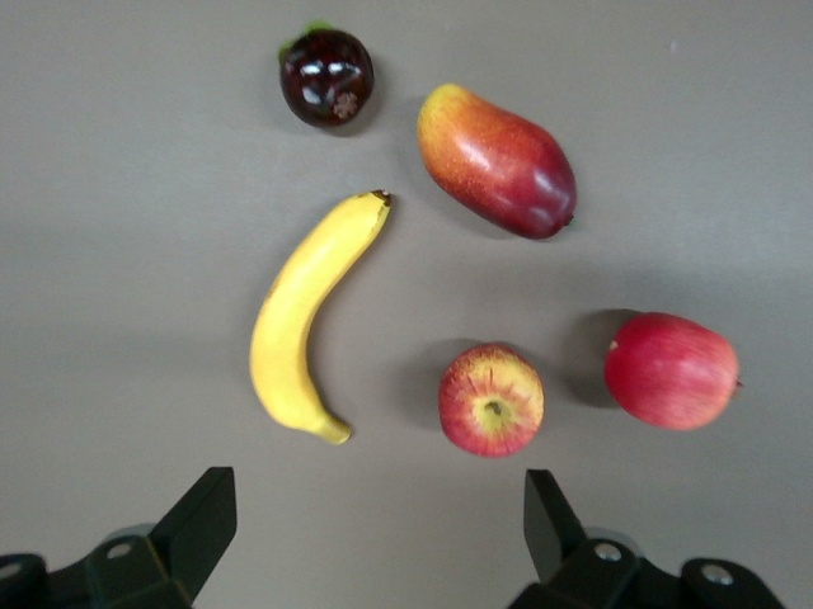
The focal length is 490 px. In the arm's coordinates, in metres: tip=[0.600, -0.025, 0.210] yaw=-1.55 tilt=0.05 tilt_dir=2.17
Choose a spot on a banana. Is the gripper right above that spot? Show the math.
Banana: at (320, 260)
Where the gripper would land: (409, 358)
Gap right in the picture ≈ -0.056 m
Gap up in the picture ≈ 0.076 m
Picture right, in the arm's axes = (cos(yaw), sin(yaw)) = (cos(-1.55), sin(-1.55)) = (0.021, -1.000)
Picture up, in the arm's axes = (-sin(yaw), cos(yaw)) = (1.000, 0.021)
Move = gap right × picture right + gap up × picture up = -0.056 × (0.021, -1.000) + 0.076 × (1.000, 0.021) = (0.075, 0.058) m
New position = tip + move = (0.600, -0.025) + (0.075, 0.058) = (0.675, 0.033) m
Distance to move = √(0.075² + 0.058²) = 0.095 m
Lined up (within 0.02 m)? 0.095 ≥ 0.02, so no
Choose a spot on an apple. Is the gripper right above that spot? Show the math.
Apple: at (489, 392)
Where the gripper would land: (409, 358)
Gap right in the picture ≈ 0.054 m
Gap up in the picture ≈ -0.008 m
Picture right, in the arm's axes = (cos(yaw), sin(yaw)) = (cos(-1.55), sin(-1.55)) = (0.021, -1.000)
Picture up, in the arm's axes = (-sin(yaw), cos(yaw)) = (1.000, 0.021)
Move = gap right × picture right + gap up × picture up = 0.054 × (0.021, -1.000) + (-0.008) × (1.000, 0.021) = (-0.007, -0.054) m
New position = tip + move = (0.600, -0.025) + (-0.007, -0.054) = (0.593, -0.079) m
Distance to move = √((-0.007)² + (-0.054)²) = 0.054 m
Lined up (within 0.02 m)? 0.054 ≥ 0.02, so no
